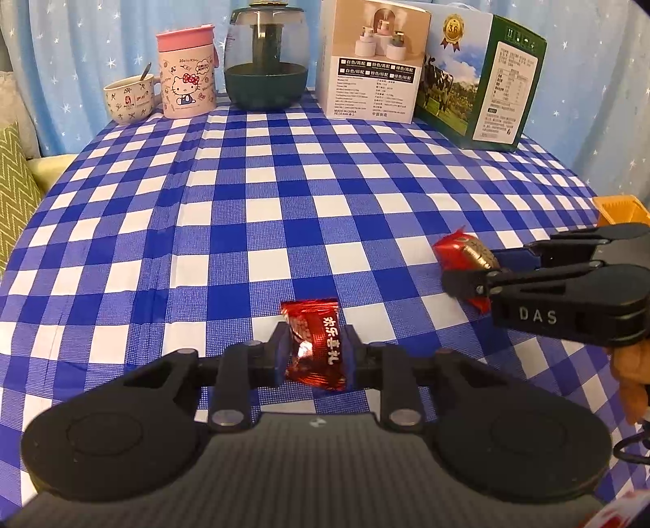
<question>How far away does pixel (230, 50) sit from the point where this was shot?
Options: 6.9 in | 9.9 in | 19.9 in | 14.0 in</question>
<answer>14.0 in</answer>
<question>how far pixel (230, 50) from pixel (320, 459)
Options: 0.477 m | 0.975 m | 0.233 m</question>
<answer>0.477 m</answer>
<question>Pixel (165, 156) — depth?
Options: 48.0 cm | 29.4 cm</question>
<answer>29.4 cm</answer>
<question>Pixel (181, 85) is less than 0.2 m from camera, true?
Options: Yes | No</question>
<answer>No</answer>
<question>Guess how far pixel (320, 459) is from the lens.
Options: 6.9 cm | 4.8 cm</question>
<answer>4.8 cm</answer>
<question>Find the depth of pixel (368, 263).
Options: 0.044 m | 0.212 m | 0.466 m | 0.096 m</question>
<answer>0.212 m</answer>
